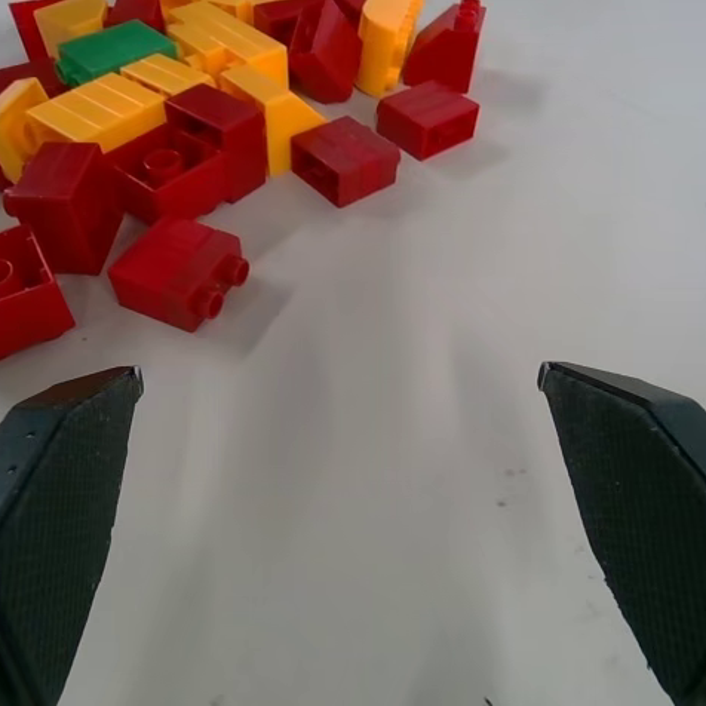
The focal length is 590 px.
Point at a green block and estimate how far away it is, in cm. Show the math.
Position in the image: (98, 54)
Edge pixels: (57, 66), (164, 35)
Span in pixels = sqrt((164 - 57)**2 + (66 - 35)**2) = 111 px
Real span ~ 4.3 cm
Distance = focal length * real span / span in pixels = 590 * 4.3 / 111 = 22.9 cm
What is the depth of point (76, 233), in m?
0.17
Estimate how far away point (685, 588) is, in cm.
6.6
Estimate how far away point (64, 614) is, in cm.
7.1
